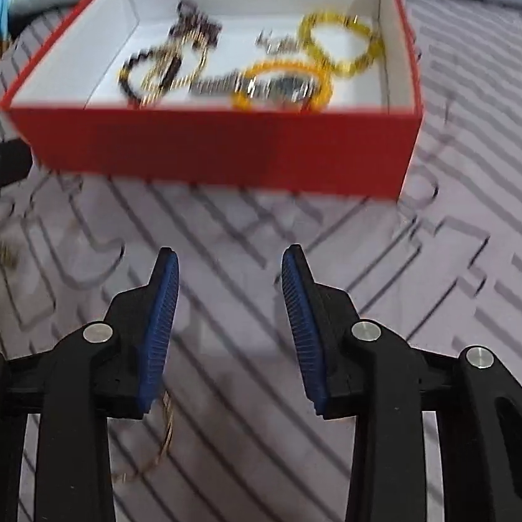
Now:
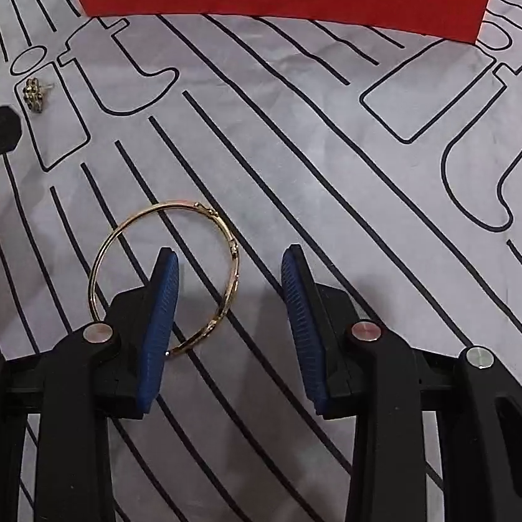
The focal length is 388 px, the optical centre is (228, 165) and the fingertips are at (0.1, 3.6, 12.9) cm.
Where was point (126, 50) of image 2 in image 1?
[80, 215]
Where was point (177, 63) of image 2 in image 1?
[123, 235]
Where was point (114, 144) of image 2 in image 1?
[76, 312]
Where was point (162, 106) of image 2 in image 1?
[112, 280]
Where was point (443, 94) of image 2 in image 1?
[355, 267]
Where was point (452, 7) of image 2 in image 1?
[372, 175]
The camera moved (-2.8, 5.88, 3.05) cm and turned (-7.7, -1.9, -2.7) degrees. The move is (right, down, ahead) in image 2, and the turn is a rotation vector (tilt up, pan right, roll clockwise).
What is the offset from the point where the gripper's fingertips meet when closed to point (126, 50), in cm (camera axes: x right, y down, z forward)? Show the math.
Match in image 1: (80, 215)
Lens distortion: too large to triangulate
Depth by eye ≈ 19.6 cm
Right of the camera ≈ -5.5 cm
Down from the camera ≈ -6.2 cm
Offset = (right, down, depth) − fingertips = (-5.5, -6.2, 19.6) − (0.1, 3.6, 12.9) = (-5.6, -9.8, 6.7) cm
Between the fingers? no
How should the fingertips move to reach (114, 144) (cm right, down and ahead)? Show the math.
Match in image 1: (76, 312)
Lens distortion: too large to triangulate
Depth by eye ≈ 16.6 cm
Right of the camera = (x − centre x) × depth ÷ focal length = (114 − 228) × 16.6 ÷ 388 = -4.9 cm
Down from the camera = (y − centre y) × depth ÷ focal length = (144 − 165) × 16.6 ÷ 388 = -0.9 cm
Offset = (right, down, depth) − fingertips = (-4.9, -0.9, 16.6) − (0.1, 3.6, 12.9) = (-5.0, -4.5, 3.7) cm
Between the fingers? no
